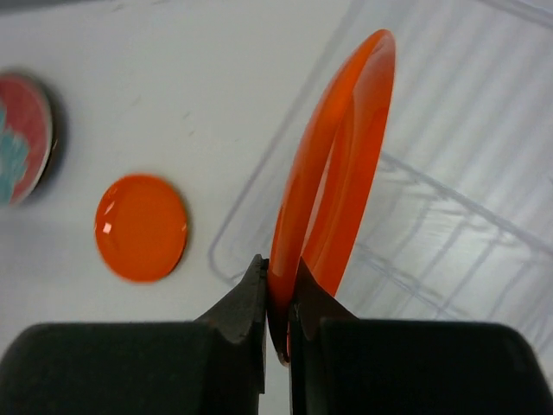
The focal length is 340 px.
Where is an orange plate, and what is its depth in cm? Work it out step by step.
Position in the image: (141, 229)
Endpoints: (141, 175), (141, 282)
Size in pixels = 282 − 175 = 107 px
Physical size ≈ 15.0 cm
Depth = focal length × physical size / size in pixels = 340 × 15.0 / 107 = 47.7 cm
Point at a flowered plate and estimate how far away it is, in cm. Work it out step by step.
Position in the image: (26, 112)
Endpoints: (26, 77), (26, 196)
Size in pixels = 196 − 77 = 119 px
Physical size ≈ 19.5 cm
Depth = focal length × physical size / size in pixels = 340 × 19.5 / 119 = 55.7 cm
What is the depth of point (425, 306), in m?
0.37
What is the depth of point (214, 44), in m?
0.45
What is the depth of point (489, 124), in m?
0.35
